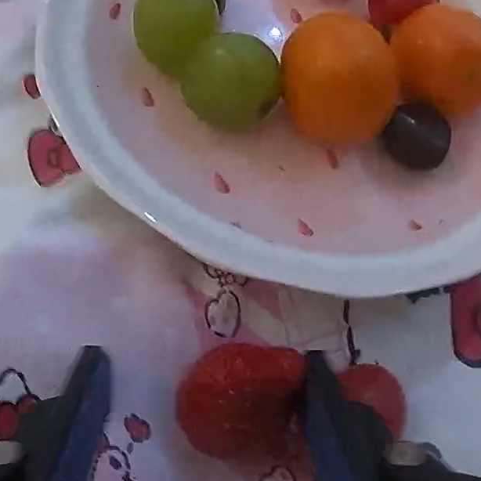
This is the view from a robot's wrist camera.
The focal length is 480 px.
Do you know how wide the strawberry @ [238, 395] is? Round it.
1 inch

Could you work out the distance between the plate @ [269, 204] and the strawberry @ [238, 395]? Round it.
3 inches

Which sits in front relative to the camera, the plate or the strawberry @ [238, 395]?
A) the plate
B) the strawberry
B

